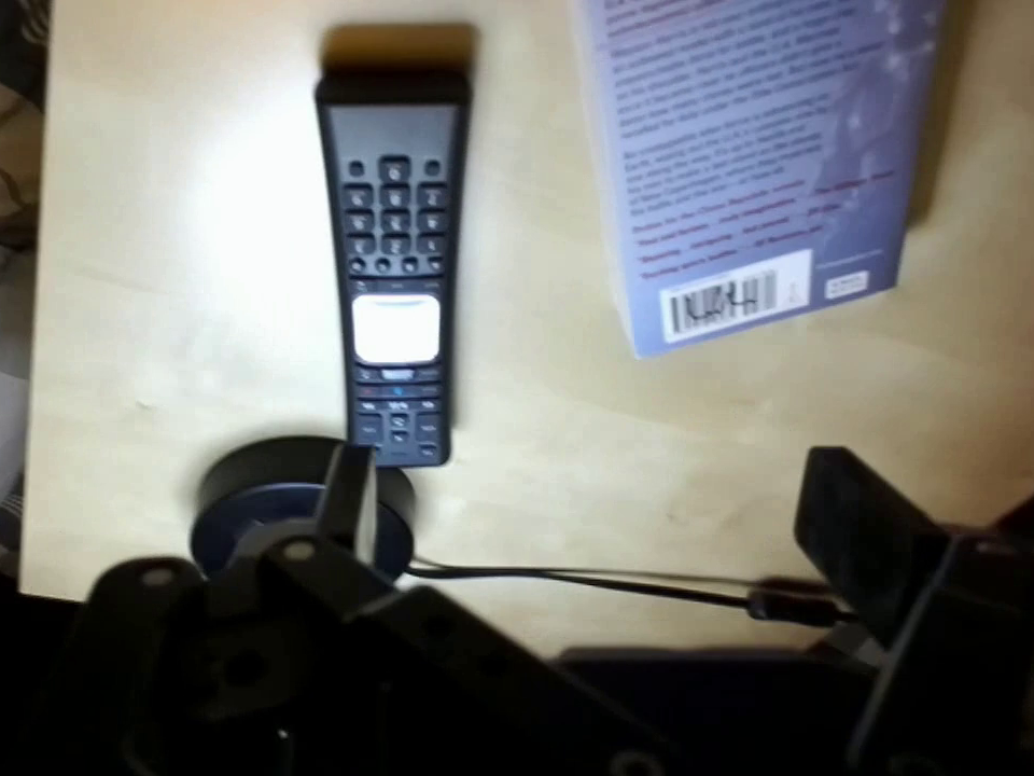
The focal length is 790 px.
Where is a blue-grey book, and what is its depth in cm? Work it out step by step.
Position in the image: (762, 162)
Edges: (604, 179), (913, 179)
Apparent size = 913 - 604 = 309 px
True size ≈ 11.2 cm
Distance = focal length * true size / apparent size = 790 * 11.2 / 309 = 28.6 cm
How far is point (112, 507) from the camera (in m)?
0.431
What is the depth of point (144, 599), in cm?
10.2
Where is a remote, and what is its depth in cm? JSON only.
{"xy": [397, 231], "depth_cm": 28.6}
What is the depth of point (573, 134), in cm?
29.0
